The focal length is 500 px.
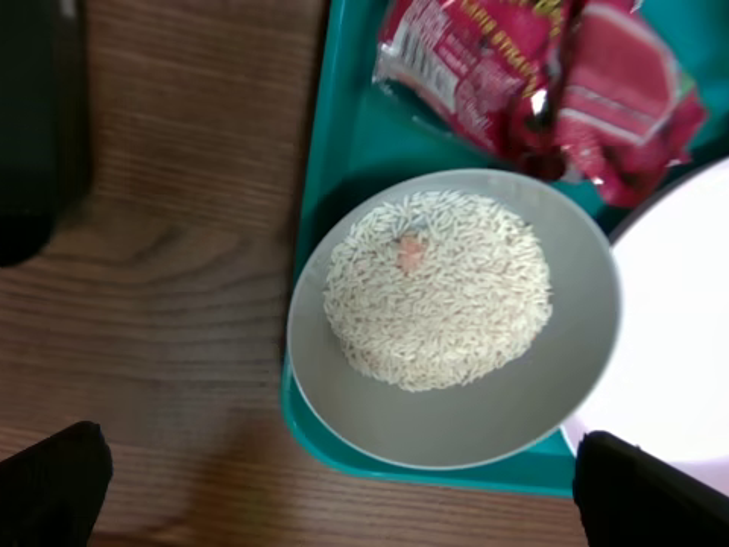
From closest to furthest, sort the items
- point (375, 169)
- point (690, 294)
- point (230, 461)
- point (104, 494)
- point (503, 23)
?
point (104, 494), point (503, 23), point (375, 169), point (690, 294), point (230, 461)

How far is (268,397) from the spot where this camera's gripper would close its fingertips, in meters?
0.152

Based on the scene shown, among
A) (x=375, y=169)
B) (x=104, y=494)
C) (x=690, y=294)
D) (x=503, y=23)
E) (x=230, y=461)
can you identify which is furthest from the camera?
(x=230, y=461)

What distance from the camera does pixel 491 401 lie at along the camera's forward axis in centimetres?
21.8

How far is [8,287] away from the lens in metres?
0.208

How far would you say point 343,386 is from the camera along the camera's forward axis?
0.208 meters

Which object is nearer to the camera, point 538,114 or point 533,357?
point 538,114

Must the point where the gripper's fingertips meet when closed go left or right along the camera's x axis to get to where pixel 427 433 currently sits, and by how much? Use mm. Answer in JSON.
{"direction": "right", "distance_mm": 32}

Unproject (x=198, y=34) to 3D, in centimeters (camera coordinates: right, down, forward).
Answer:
(-6.2, -8.9, 17.9)

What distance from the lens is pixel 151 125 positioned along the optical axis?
189 millimetres

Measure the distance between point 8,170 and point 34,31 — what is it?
5.4 cm

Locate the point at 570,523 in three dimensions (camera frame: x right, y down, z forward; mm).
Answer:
(118, 143, 286)

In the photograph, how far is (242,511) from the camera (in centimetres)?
26.4

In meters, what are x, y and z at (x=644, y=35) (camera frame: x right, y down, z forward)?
(0.092, -0.078, 0.164)

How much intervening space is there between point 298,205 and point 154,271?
0.229ft

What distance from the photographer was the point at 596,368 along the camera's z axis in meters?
0.190

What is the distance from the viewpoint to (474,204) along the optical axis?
19.9 centimetres

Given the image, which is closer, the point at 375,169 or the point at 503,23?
the point at 503,23

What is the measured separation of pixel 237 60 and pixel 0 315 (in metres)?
0.155

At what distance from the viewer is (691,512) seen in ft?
0.222

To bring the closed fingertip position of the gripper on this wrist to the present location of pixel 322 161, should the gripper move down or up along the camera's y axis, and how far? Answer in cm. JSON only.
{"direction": "up", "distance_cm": 7.6}

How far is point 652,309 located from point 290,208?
0.170 m

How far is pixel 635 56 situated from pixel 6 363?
0.285 m

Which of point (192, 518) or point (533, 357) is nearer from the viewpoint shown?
point (533, 357)

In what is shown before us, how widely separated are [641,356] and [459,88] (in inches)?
6.19

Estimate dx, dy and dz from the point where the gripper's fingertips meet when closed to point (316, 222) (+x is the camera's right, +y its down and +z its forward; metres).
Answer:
(-0.014, -0.054, 0.101)

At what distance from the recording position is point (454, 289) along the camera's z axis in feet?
0.689
